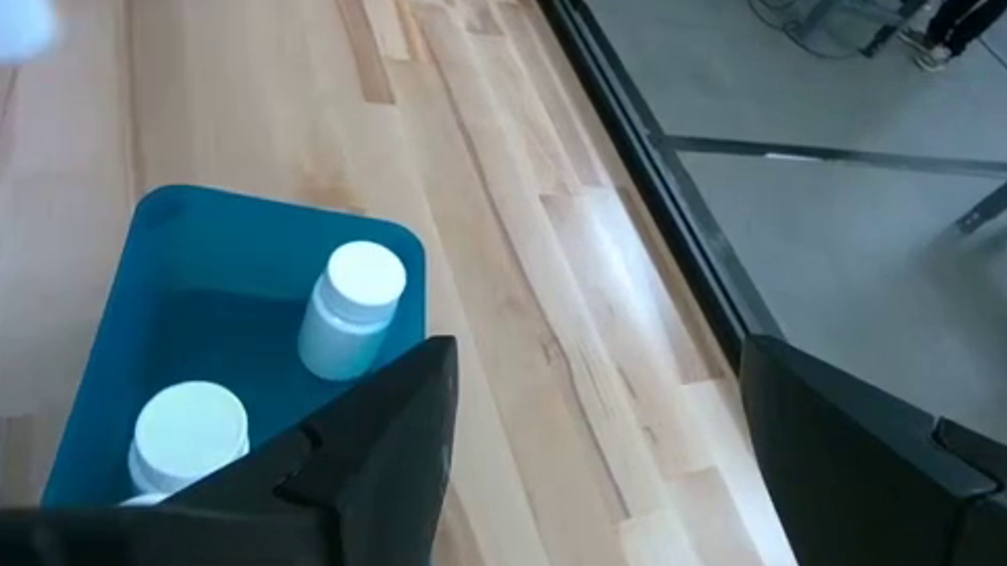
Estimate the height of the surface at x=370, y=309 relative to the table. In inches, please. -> 2.7 inches
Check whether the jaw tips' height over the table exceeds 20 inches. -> no
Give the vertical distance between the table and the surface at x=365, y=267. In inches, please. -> 3.0 inches
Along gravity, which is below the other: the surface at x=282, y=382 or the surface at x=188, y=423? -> the surface at x=282, y=382
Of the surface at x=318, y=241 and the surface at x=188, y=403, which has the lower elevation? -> the surface at x=318, y=241
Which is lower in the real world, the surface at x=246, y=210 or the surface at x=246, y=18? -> the surface at x=246, y=18
